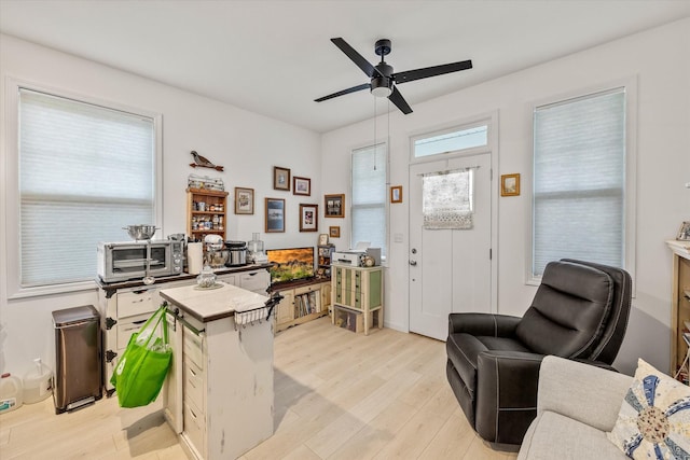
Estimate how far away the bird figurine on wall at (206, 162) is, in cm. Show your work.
Edges: (189, 163), (224, 169)
Real size: about 40.4 cm
Size in the image = sqrt((224 - 189)^2 + (169 - 163)^2) = 36 px
Focal length: about 290 px
Depth = focal length * real size / size in the image = 290 * 40.4 / 36 = 325.4 cm
